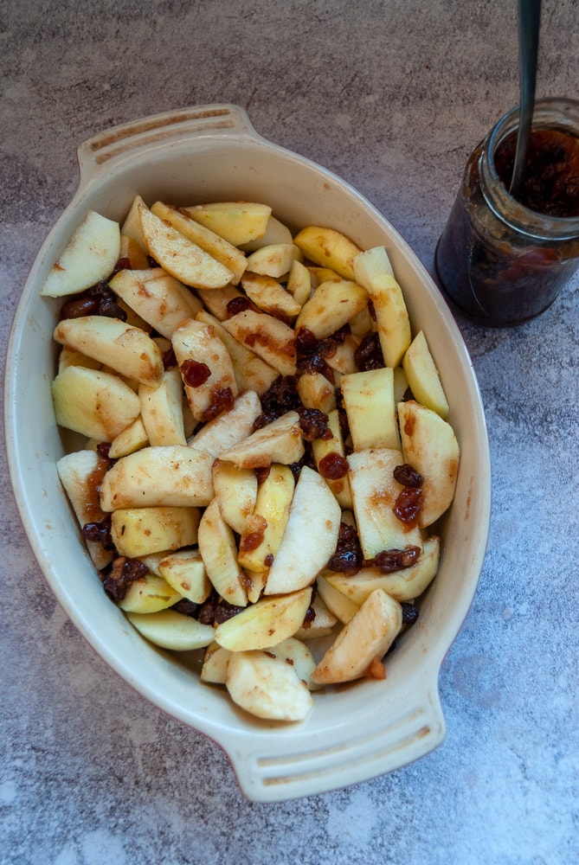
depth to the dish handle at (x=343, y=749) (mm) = 490
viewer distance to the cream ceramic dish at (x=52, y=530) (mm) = 522
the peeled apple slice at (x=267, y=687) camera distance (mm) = 508
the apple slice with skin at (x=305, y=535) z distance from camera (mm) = 534
